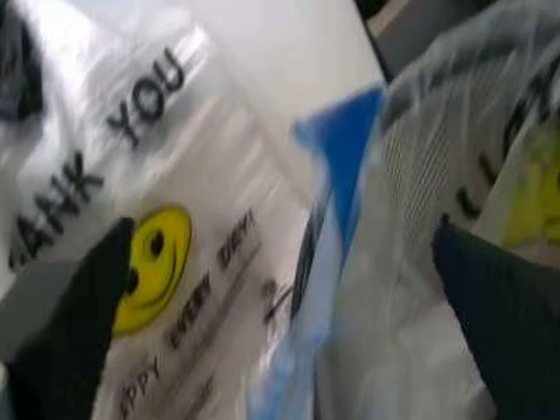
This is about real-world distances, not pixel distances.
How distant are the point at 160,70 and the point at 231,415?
266mm

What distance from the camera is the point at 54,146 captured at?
0.366 metres

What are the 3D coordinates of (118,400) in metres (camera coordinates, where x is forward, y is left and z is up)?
(0.387, 0.142, -0.126)

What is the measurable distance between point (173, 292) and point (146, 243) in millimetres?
44

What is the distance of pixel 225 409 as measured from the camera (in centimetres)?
46.3

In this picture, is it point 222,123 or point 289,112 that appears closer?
point 222,123

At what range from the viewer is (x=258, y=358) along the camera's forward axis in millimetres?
489

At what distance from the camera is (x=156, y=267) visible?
1.344ft

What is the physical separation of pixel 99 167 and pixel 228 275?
0.151 metres

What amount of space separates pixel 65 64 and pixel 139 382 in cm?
21.6

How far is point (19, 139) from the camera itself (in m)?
0.350

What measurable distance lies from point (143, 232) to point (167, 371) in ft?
0.330

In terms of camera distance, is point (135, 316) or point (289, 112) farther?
point (289, 112)

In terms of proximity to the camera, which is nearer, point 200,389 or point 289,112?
point 200,389

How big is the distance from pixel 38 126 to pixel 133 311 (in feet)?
0.460

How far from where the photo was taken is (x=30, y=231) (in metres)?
0.351

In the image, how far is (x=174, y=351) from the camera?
1.385 feet

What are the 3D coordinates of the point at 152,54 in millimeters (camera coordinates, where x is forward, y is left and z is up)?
(410, 115, 104)

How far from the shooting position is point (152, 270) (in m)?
0.407

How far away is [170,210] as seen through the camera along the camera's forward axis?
419 millimetres

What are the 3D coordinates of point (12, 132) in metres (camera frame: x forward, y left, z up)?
(0.346, 0.210, 0.046)
